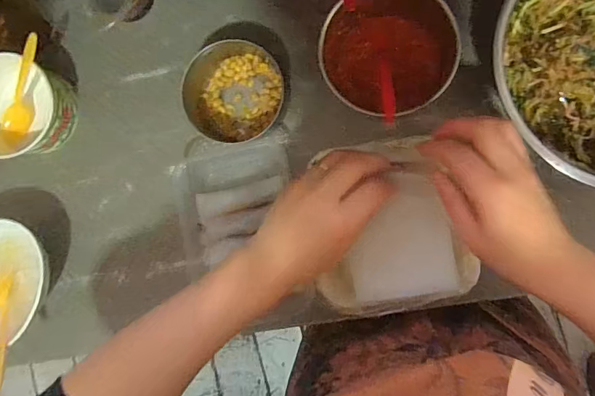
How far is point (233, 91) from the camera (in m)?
0.41
